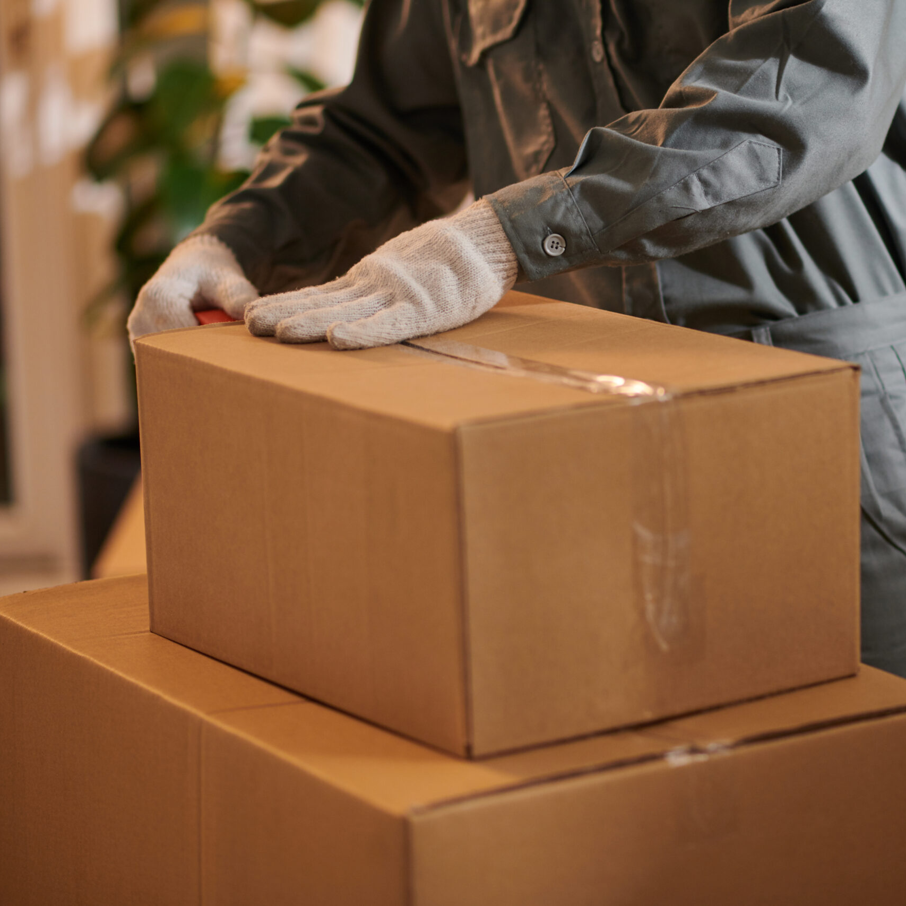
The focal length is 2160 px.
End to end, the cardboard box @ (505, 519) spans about 0.5 m.
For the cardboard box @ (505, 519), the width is 0.3 m.
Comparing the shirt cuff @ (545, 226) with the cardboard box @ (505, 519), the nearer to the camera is the cardboard box.
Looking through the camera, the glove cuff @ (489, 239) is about 1.6 m away.
